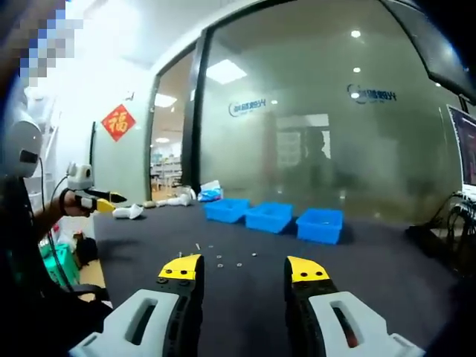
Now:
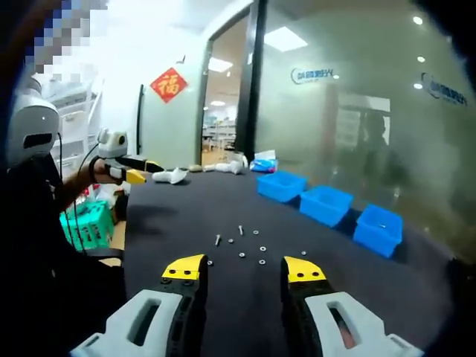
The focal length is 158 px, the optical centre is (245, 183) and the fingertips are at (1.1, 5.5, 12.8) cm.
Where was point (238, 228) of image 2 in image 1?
[196, 245]
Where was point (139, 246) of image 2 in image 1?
[116, 271]
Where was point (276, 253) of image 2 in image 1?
[231, 258]
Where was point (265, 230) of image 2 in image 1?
[219, 244]
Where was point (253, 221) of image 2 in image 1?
[208, 239]
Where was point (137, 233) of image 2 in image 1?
[111, 261]
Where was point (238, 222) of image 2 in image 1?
[195, 241]
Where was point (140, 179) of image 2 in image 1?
[110, 207]
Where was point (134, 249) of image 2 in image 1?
[112, 274]
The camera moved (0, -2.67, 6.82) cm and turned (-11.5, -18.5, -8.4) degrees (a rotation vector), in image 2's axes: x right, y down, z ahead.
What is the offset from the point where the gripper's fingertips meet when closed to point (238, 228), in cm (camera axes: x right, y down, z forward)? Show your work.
Match in image 1: (196, 245)
Lens distortion: too large to triangulate
Depth ≈ 31.8 cm
Right of the camera ≈ -1.4 cm
Down from the camera ≈ 9.3 cm
From the fingertips = (right, down, depth) − fingertips = (-1.4, 9.3, 31.8) − (1.1, 5.5, 12.8) = (-2.5, 3.8, 19.0) cm
Between the fingers? no
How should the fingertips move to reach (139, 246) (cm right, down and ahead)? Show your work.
Match in image 1: (116, 271)
Lens distortion: too large to triangulate
Depth ≈ 21.7 cm
Right of the camera ≈ -18.9 cm
Down from the camera ≈ 11.2 cm
From the fingertips = (right, down, depth) − fingertips = (-18.9, 11.2, 21.7) − (1.1, 5.5, 12.8) = (-20.0, 5.7, 8.9) cm
Between the fingers? no
